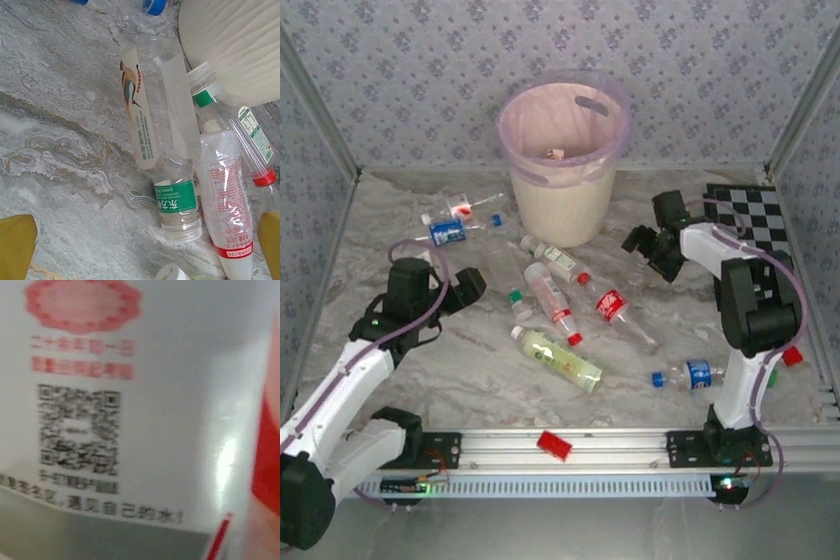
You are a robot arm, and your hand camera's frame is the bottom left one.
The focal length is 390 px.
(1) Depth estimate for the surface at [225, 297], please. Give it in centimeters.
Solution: 7.1
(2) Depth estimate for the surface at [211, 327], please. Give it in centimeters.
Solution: 7.1
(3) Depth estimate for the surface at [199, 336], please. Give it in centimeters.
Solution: 7.2
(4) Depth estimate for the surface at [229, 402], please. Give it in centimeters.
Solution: 7.3
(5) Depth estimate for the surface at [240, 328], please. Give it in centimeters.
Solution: 7.2
